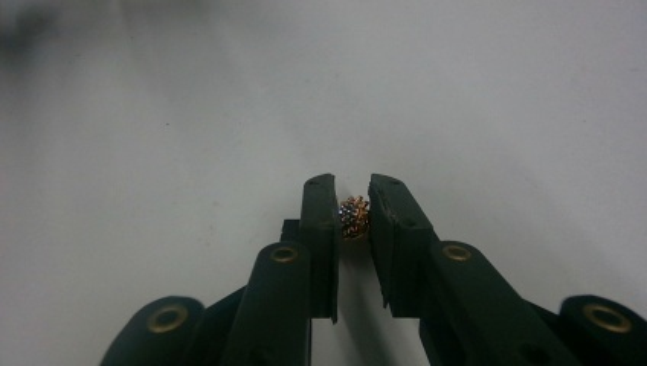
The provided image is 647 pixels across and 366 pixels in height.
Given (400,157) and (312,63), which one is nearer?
(400,157)

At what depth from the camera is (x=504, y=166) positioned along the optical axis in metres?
0.12

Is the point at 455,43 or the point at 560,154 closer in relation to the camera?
the point at 560,154

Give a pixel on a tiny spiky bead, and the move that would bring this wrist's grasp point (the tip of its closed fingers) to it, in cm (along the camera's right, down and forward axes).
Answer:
[354,217], offset (0.0, 0.3, -1.8)

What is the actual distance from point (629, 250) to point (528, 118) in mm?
57

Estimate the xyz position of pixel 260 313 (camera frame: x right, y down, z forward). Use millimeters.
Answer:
(-10, 21, 54)

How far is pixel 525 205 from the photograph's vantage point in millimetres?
115

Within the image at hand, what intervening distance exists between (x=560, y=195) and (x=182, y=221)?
0.14 metres

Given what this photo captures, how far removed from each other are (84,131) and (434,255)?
0.16 m

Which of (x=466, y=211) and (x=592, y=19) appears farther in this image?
(x=592, y=19)

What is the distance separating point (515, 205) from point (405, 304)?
66 mm

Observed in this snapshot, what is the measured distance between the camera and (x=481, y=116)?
13.5cm

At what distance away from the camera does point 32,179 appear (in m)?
0.14

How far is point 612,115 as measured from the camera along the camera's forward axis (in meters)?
0.13

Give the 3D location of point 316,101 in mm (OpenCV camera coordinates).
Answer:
(-3, -36, 145)

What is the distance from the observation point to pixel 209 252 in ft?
0.38

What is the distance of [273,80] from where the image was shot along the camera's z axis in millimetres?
154

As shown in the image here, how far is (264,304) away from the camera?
0.06m
